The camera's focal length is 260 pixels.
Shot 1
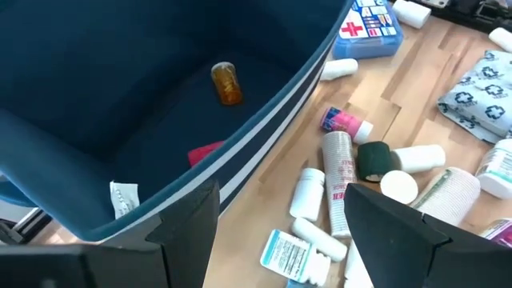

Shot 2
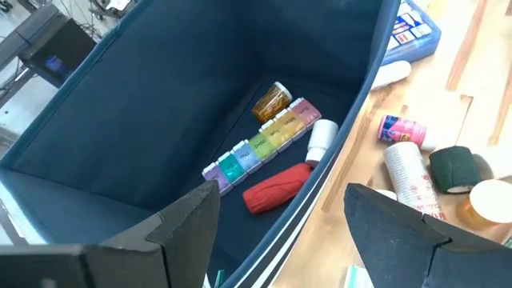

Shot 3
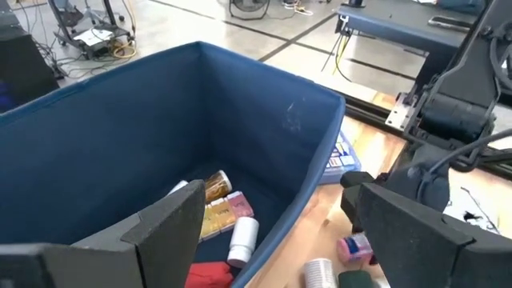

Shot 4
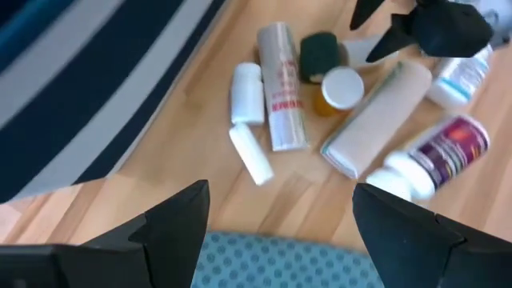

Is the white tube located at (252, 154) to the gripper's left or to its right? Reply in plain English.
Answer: Relative to the gripper, the white tube located at (252, 154) is on the left.
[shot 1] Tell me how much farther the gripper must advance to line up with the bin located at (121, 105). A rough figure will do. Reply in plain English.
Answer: The forward offset of the bin located at (121, 105) from the gripper's fingertips along the gripper's pointing direction is 0.30 m.
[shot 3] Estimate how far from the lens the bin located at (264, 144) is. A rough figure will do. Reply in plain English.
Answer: Looking through the camera, the bin located at (264, 144) is about 0.44 m away.
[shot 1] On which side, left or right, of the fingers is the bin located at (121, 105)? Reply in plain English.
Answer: To reach the bin located at (121, 105), the hand has to go left.
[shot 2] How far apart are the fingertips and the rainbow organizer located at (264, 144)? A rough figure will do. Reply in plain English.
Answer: Distance from the claw tips to the rainbow organizer located at (264, 144) is estimated at 0.33 m.
